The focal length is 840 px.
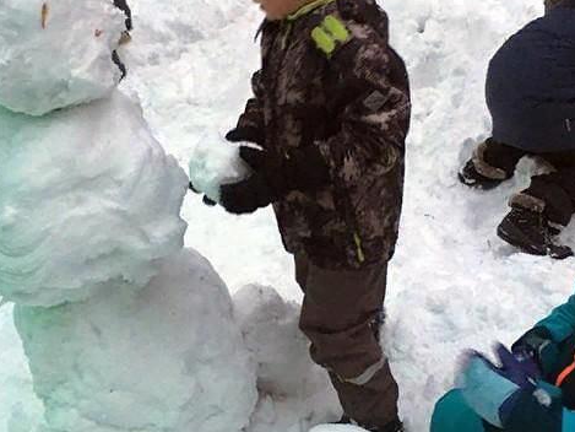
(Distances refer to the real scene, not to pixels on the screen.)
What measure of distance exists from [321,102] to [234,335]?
0.80m

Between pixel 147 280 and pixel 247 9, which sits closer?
pixel 147 280

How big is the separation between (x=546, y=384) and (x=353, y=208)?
68 centimetres

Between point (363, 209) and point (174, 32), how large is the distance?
11.5ft

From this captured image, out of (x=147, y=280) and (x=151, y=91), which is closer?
(x=147, y=280)

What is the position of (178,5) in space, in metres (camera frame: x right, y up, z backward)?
(-0.72, 1.39, -5.52)

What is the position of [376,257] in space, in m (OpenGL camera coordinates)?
(0.25, -0.11, -2.35)

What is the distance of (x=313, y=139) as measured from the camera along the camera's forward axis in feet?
7.38

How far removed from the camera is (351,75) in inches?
82.0

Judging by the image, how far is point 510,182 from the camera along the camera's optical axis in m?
3.83

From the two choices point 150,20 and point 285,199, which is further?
point 150,20

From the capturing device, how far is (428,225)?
376 cm

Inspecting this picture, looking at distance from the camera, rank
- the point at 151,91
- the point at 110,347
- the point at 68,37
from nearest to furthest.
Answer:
the point at 68,37, the point at 110,347, the point at 151,91

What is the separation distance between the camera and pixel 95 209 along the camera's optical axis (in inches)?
78.7

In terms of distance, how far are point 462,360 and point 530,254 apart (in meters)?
1.53

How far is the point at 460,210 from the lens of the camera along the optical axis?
12.6 ft

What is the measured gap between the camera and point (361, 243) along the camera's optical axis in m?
2.30

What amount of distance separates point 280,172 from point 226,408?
31.0 inches

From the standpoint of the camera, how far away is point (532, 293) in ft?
10.4

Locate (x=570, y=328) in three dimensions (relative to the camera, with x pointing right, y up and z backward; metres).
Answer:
(0.78, -0.31, -2.28)

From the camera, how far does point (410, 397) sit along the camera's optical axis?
9.28 ft

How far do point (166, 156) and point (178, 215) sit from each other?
162mm

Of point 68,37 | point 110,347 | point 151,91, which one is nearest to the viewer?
point 68,37
